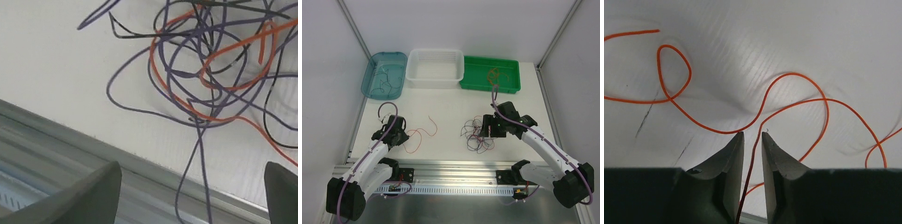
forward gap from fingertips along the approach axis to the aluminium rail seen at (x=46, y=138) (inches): 5.3
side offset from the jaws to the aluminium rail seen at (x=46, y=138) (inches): left: 6.0
